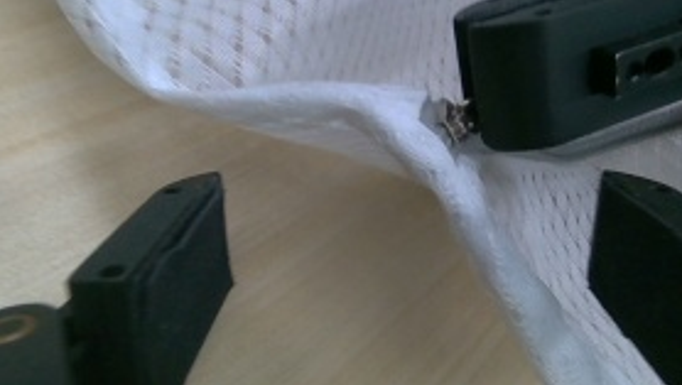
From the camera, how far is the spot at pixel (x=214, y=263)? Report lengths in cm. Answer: roughly 9.3 centimeters
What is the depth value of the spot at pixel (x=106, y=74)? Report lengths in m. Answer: roughly 0.130 meters
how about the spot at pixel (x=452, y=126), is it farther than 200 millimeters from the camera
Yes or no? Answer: no
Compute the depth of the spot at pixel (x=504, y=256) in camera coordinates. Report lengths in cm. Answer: roughly 10.8 centimeters
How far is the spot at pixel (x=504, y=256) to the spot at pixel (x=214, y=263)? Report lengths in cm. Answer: roughly 5.7 centimeters
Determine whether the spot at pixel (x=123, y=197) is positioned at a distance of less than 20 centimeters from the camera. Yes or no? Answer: yes
